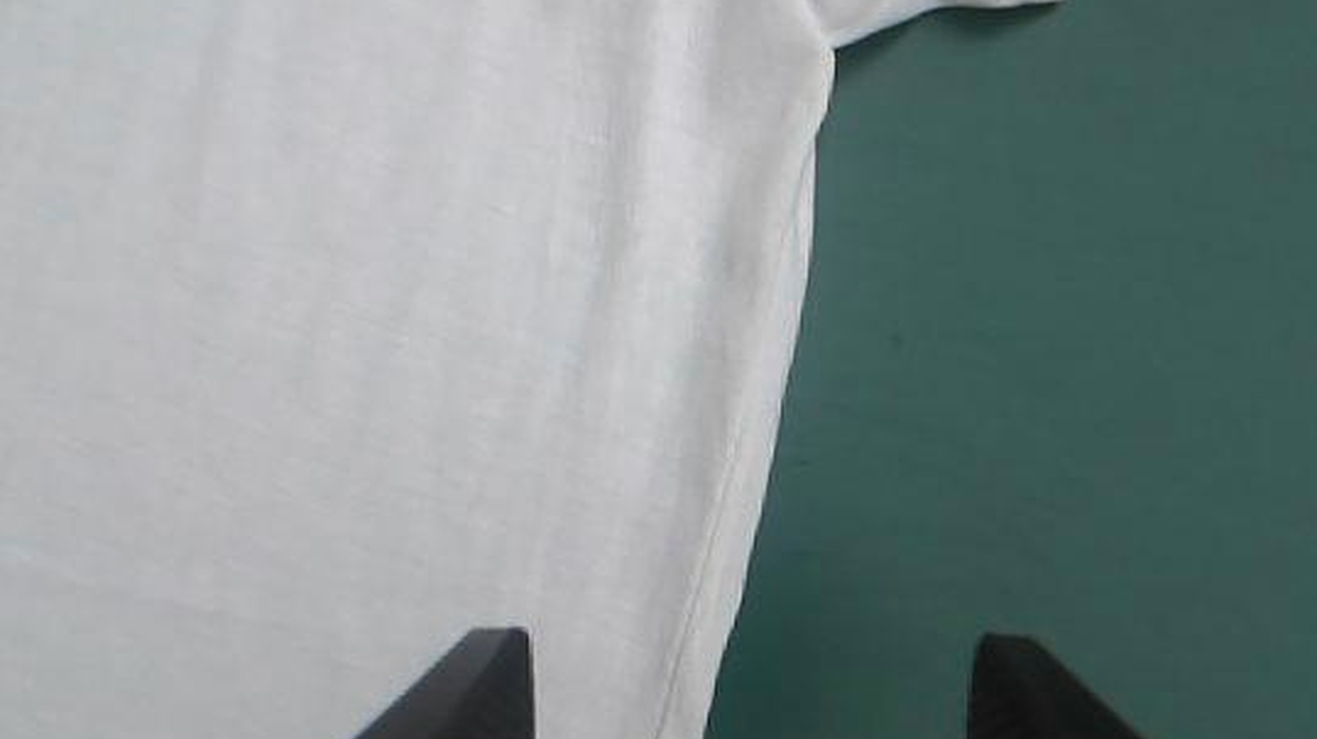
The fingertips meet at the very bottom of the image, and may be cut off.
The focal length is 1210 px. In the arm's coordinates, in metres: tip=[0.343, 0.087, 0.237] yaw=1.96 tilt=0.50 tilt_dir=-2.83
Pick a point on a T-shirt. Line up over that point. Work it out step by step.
T-shirt: at (385, 189)
Where the gripper would land: (712, 634)
Gap right in the picture ≈ -0.077 m
Gap up in the picture ≈ 0.100 m
Picture right, in the arm's axes = (cos(yaw), sin(yaw)) = (cos(1.96), sin(1.96)) = (-0.379, 0.925)
Picture up, in the arm's axes = (-sin(yaw), cos(yaw)) = (-0.925, -0.379)
Move = gap right * picture right + gap up * picture up = -0.077 * (-0.379, 0.925) + 0.100 * (-0.925, -0.379) = (-0.063, -0.109) m
Target = tip + move = (0.343, 0.087) + (-0.063, -0.109) = (0.280, -0.022) m
Distance to move = sqrt((-0.063)^2 + (-0.109)^2) = 0.126 m
Lined up to begin with (within 0.02 m)? 0.126 >= 0.02, so no
